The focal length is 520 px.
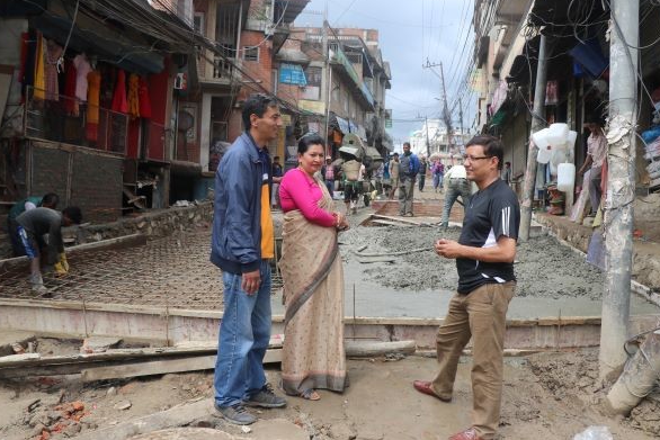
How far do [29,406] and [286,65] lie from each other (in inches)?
1010

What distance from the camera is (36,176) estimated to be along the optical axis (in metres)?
9.06

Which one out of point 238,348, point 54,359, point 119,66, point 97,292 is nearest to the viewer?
point 238,348

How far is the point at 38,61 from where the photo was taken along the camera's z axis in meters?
9.75

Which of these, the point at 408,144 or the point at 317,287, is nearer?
the point at 317,287

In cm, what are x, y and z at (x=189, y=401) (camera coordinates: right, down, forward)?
(-93, 120, 344)

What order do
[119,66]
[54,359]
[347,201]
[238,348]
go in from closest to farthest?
[238,348] → [54,359] → [119,66] → [347,201]

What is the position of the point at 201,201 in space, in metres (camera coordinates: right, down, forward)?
(-4.11, -0.57, 16.62)

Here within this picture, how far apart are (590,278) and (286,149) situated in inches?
910

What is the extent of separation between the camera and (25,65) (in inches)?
378

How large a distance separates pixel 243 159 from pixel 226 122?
20.3 m

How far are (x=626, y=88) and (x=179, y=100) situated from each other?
63.1 ft

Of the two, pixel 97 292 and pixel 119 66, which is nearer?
pixel 97 292

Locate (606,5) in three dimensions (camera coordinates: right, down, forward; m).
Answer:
(2.08, -1.62, 3.91)

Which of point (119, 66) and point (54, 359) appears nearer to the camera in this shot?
point (54, 359)

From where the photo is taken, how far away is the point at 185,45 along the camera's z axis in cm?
1232

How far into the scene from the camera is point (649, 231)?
6556 millimetres

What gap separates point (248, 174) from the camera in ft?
9.76

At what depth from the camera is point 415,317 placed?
4481mm

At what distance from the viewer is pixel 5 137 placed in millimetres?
8751

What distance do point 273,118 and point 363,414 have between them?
1940 millimetres

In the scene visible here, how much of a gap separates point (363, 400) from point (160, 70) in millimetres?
12930

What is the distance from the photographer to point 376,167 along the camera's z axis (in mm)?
36523
